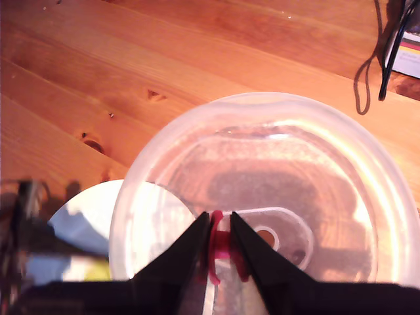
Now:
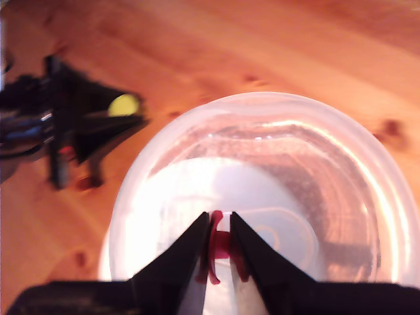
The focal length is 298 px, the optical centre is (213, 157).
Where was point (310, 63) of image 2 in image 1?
[203, 75]
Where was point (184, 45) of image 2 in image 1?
[92, 69]
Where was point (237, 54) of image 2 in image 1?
[140, 72]
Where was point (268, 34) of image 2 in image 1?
[166, 51]
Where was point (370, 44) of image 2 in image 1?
[251, 53]
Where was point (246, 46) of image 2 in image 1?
[147, 65]
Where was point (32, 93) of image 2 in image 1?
out of view
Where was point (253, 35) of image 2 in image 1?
[153, 53]
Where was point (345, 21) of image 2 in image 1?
[230, 34]
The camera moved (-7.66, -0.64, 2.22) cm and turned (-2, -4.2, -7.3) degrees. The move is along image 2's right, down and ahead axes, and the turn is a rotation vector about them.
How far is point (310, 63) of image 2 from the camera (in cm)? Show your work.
Match in image 1: (203, 75)
Lens distortion: small
Without the rotation = (203, 75) rotated by (2, 4.2, 7.3) degrees = (236, 64)
Shift in x = 236 - 310 = -74 px
Pixels from centre = 236 - 213 = 23 px
Depth = (focal length * move right - pixels from centre * move ahead) / shift = (298 * (-7.66) - 23 * 2.22) / (-74) = (-2282.68 - 51.06) / (-74) = -2333.74 / (-74) = 31.5 cm
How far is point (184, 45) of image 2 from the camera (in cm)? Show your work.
Match in image 1: (92, 69)
Lens distortion: small
Without the rotation = (92, 69) rotated by (2, 4.2, 7.3) degrees = (128, 47)
Shift in x = 128 - 184 = -56 px
Pixels from centre = 128 - 213 = -85 px
Depth = (focal length * move right - pixels from centre * move ahead) / shift = (298 * (-7.66) - (-85) * 2.22) / (-56) = (-2282.68 - (-188.7)) / (-56) = -2093.98 / (-56) = 37.4 cm
